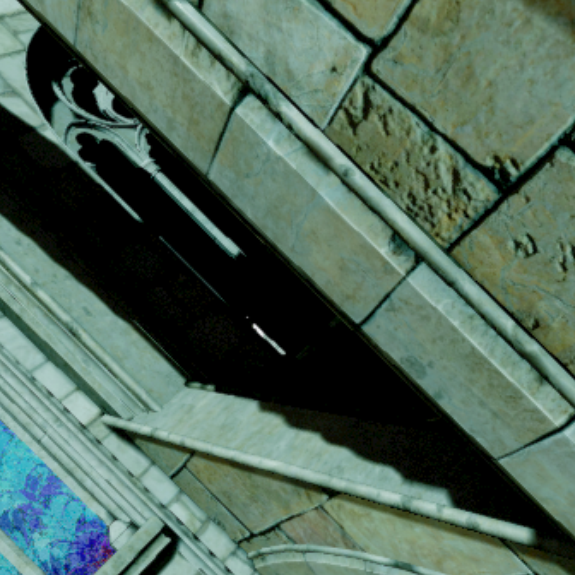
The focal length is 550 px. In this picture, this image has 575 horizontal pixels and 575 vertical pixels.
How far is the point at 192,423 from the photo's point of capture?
14.9 ft

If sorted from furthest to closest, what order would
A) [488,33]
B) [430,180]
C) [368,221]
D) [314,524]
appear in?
1. [314,524]
2. [368,221]
3. [430,180]
4. [488,33]

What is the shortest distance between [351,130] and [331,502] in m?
2.53

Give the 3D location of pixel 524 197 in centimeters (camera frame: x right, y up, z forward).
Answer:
(79, 29, 184)

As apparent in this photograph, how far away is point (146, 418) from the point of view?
192 inches

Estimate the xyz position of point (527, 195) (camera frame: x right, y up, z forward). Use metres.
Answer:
(0.80, 0.29, 1.83)

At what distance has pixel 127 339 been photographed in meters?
5.20

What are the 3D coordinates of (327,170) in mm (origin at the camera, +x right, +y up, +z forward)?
(163, 450, 2221)

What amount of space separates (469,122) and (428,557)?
2651 mm

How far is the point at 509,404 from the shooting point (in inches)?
85.6

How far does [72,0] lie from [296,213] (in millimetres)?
1328

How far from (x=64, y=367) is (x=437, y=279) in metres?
4.09

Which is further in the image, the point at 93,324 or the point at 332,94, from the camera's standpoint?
the point at 93,324

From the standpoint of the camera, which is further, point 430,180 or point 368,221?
point 368,221

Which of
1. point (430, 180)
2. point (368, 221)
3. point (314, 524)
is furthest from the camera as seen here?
point (314, 524)

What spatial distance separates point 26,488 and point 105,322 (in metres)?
7.08

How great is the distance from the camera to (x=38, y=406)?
16.8ft

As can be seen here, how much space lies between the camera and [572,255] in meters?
1.83

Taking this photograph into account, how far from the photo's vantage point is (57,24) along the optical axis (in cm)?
266

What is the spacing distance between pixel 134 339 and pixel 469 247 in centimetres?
389

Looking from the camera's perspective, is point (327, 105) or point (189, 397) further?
point (189, 397)

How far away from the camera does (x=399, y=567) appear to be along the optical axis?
135 inches

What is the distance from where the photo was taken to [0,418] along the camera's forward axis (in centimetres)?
515
